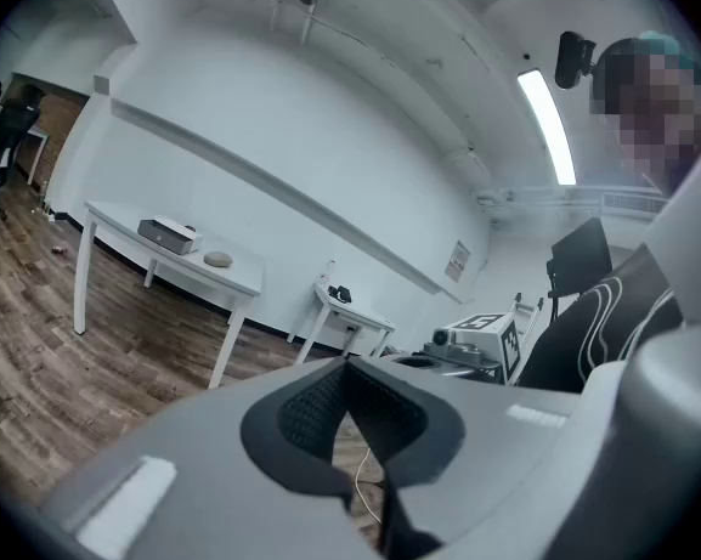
In this photo, of the spot at (x=229, y=201) and the spot at (x=390, y=349), the more distant one is the spot at (x=390, y=349).
In this photo, of the spot at (x=276, y=224) and the spot at (x=414, y=266), the one closer to the camera is the spot at (x=276, y=224).
Looking through the camera, the spot at (x=340, y=236) is about 1.8 metres away.
Seen from the camera, the spot at (x=269, y=131) lies at a depth of 1.2 metres.
The z-distance from the camera to the spot at (x=346, y=216) is 1.7 metres.
The actual distance between the spot at (x=229, y=201) and the spot at (x=390, y=349) is close to 2.6 metres.
